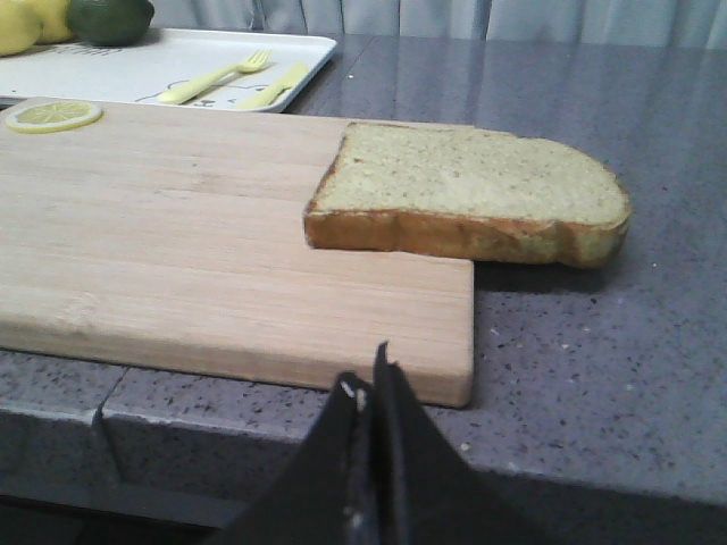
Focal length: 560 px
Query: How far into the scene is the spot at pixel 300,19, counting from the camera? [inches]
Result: 28.7 in
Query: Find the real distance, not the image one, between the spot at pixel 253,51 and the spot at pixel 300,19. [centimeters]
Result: 14.7 cm
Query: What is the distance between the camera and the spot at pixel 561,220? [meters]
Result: 0.234 m
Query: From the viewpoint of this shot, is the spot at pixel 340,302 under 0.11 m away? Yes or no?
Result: No
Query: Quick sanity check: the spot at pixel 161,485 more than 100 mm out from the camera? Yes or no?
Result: Yes
